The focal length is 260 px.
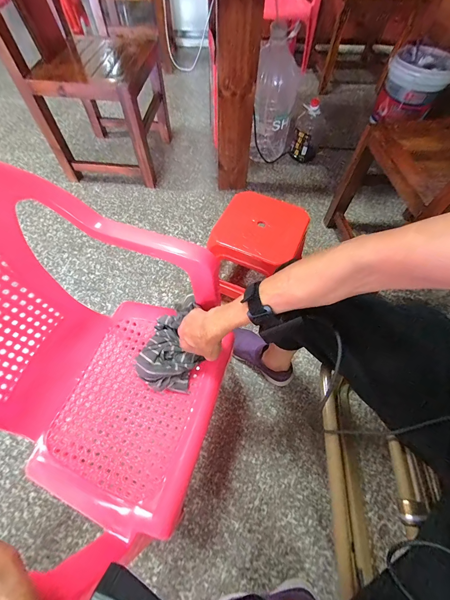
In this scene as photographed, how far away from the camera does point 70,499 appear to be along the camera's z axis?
1.346 feet

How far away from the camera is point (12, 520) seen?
0.646 metres

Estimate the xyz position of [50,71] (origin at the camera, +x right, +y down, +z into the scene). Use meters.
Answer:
(-0.656, -0.856, 0.990)

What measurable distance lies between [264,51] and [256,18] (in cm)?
35.5

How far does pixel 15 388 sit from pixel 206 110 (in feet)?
5.917

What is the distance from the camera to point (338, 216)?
1043 mm

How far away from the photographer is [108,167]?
1156mm

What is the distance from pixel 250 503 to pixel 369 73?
2912 mm

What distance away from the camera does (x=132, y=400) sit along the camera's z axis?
514mm

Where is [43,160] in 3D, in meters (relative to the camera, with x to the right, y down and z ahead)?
(-0.918, -0.707, 1.336)

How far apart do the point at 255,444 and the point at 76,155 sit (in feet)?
5.150

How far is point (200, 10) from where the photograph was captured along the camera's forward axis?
1.909 meters

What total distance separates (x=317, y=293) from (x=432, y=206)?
0.564 meters

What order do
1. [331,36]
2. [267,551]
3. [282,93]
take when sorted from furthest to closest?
[331,36] > [282,93] > [267,551]

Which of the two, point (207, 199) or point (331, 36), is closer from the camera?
point (207, 199)

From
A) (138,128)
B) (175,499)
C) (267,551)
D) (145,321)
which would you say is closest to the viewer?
(175,499)

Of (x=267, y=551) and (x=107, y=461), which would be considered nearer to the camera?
(x=107, y=461)

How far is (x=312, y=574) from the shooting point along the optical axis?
1.989 feet

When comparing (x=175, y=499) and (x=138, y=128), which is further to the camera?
(x=138, y=128)

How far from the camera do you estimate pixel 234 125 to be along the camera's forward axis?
102.8cm

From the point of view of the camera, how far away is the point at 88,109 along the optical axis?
4.503 feet

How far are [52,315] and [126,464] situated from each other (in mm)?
299

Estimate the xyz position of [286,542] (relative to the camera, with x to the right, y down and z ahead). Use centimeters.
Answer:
(14.8, 58.3, 63.4)
